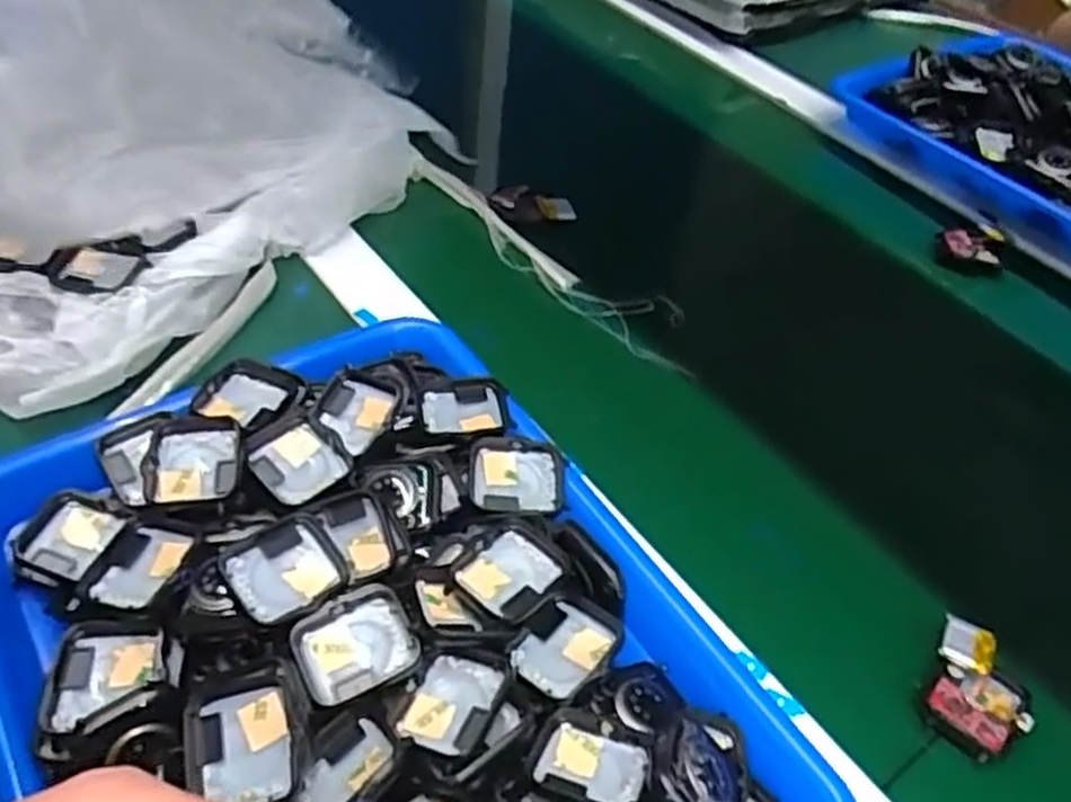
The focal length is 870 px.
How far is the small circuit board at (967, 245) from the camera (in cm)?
59.9
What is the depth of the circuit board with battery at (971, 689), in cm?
36.9
